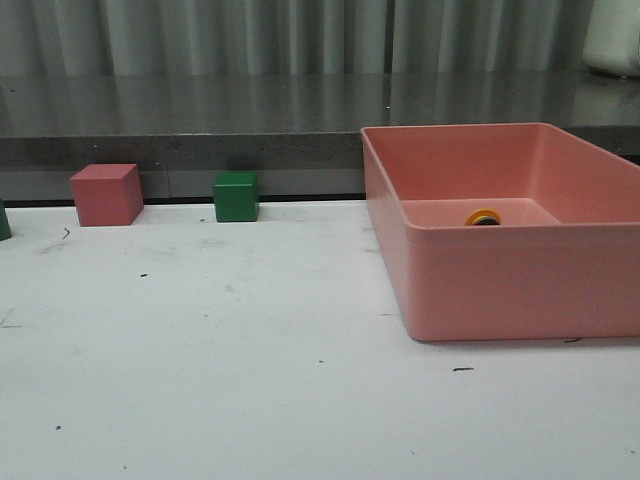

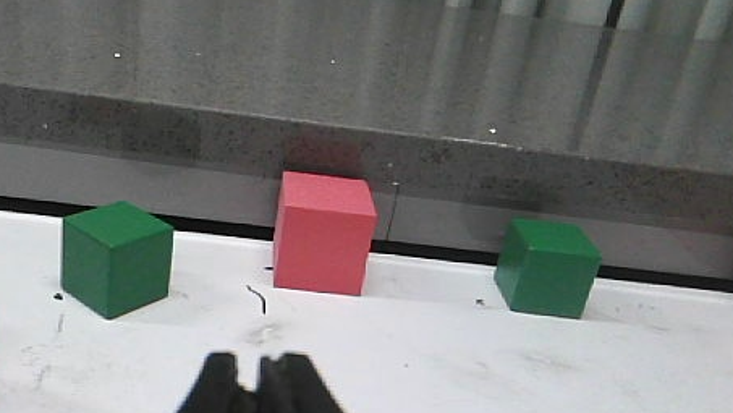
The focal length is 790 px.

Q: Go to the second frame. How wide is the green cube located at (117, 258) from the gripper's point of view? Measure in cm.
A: 6.5
